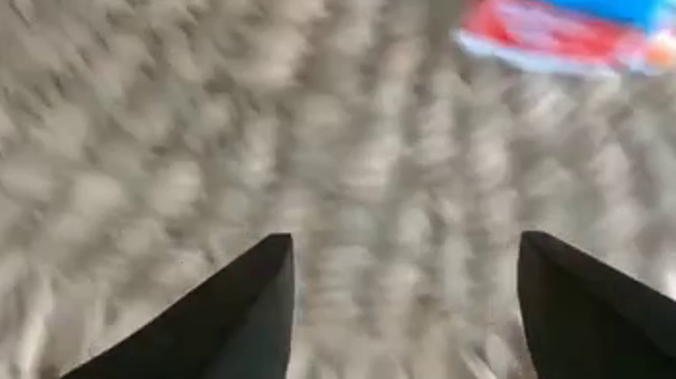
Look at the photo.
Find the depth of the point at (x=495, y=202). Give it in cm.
14.2cm
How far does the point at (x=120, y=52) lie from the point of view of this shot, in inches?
5.1in
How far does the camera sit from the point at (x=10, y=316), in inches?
6.0in
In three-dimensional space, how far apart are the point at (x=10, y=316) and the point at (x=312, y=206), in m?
0.079m
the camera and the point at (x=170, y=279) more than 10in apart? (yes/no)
no
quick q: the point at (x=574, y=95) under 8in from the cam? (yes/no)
yes
